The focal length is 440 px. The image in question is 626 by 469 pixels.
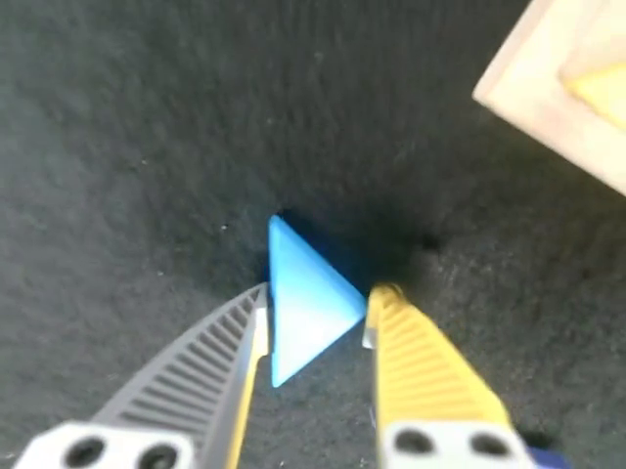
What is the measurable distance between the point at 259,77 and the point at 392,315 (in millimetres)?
65

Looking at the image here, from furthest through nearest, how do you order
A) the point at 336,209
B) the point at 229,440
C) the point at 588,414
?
1. the point at 588,414
2. the point at 336,209
3. the point at 229,440

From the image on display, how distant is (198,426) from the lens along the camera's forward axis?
79 millimetres

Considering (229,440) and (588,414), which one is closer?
(229,440)

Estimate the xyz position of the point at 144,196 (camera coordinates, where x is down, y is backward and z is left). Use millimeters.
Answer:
(-8, -106, 38)

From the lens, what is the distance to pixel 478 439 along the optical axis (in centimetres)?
7.6

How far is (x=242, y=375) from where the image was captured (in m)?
0.10

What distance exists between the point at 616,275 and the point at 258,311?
0.09 m

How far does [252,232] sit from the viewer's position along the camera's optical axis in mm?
111

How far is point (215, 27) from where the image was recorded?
9.2cm

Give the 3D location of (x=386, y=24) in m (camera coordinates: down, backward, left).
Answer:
(-0.042, -0.091, -0.017)

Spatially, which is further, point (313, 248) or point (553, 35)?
point (313, 248)

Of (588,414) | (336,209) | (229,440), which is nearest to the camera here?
(229,440)

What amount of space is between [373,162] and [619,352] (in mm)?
89

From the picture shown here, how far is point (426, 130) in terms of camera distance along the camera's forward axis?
0.10 metres

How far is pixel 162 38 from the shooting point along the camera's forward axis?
92mm

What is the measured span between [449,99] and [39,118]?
90 mm

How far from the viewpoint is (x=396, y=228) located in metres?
0.11

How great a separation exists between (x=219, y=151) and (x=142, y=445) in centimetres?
6.1

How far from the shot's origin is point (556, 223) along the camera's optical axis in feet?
0.35

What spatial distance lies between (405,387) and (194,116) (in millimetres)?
73

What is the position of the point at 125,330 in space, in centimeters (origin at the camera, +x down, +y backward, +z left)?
(2.8, -12.2, 4.8)

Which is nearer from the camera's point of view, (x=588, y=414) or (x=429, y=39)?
(x=429, y=39)
